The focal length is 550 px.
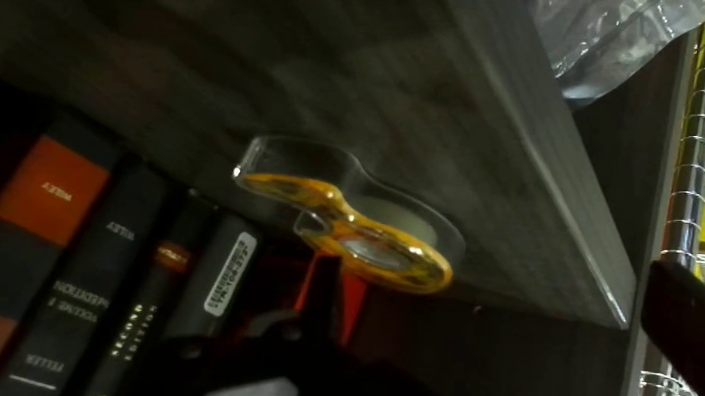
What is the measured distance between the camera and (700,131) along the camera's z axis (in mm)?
441

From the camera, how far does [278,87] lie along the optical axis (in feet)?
0.518

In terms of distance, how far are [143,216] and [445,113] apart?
6.95 inches

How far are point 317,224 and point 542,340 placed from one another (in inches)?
4.87

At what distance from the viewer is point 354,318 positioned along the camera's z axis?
1.021 feet

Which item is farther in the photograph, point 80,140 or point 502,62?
point 80,140

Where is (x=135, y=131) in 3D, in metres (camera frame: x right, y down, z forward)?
(-0.089, -0.027, 0.237)

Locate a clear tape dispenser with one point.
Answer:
(355, 228)

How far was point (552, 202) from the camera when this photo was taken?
0.514 ft

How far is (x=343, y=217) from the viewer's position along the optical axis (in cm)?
19.0

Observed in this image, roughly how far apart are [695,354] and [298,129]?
12.7 centimetres

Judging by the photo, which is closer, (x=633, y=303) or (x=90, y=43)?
(x=90, y=43)

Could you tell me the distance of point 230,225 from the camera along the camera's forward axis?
28.5cm

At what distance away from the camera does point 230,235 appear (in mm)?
284

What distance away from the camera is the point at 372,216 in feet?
0.606

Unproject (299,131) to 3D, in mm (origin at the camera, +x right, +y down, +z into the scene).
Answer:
(-17, -21, 178)

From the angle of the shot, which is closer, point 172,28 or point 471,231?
point 172,28

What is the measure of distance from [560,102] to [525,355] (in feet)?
0.476
